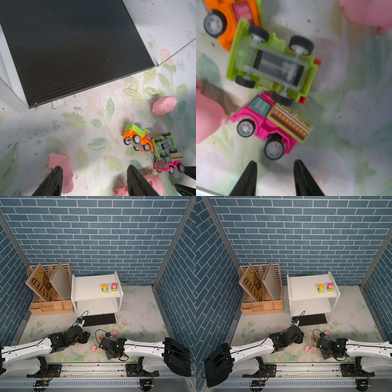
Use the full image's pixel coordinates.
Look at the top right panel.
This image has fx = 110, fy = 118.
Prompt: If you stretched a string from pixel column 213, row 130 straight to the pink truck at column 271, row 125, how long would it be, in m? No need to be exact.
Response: 0.04m

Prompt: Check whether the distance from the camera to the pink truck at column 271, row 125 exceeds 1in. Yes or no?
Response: Yes

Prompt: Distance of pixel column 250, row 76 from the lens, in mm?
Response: 58mm

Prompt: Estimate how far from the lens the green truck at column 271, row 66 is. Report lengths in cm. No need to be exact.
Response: 6cm

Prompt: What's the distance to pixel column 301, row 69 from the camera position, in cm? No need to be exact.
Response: 6cm

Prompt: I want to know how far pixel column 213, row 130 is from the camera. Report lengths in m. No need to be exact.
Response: 0.07m

